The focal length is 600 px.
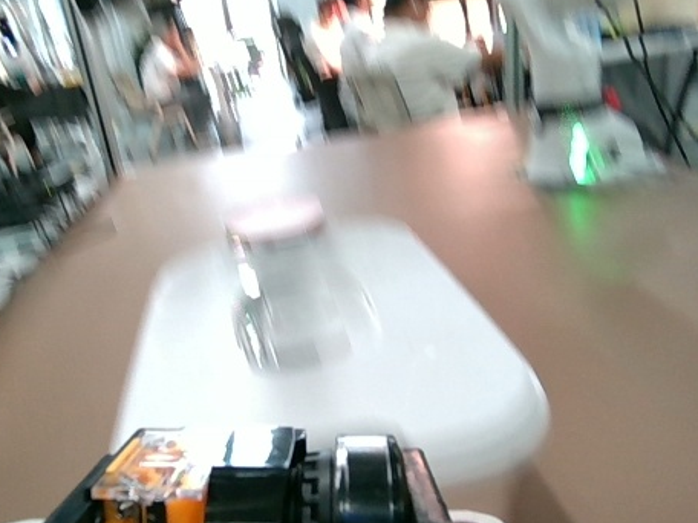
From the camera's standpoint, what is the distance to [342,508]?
12.2cm

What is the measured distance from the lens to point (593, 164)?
1.036 meters

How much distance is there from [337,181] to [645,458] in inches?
37.55

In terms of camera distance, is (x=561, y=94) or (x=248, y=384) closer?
(x=248, y=384)

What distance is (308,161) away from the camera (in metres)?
1.546

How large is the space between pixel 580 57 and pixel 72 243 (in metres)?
1.007

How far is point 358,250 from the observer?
0.514 m

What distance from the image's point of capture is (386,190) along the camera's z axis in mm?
1217

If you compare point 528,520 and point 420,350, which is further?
point 528,520

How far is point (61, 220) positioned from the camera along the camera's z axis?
129.4cm

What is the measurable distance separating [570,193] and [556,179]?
1.33 inches

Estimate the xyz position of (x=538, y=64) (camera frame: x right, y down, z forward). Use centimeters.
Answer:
(33.0, -34.6, 106.3)

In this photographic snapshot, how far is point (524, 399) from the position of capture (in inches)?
12.10

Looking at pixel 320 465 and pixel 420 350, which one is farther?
pixel 420 350

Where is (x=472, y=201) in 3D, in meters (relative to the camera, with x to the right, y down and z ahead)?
(0.220, -0.109, 1.088)

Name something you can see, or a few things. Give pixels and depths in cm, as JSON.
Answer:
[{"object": "switch", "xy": [207, 522], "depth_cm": 11.3}]

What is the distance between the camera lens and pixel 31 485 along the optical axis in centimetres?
51.3

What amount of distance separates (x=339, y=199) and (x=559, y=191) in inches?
16.04
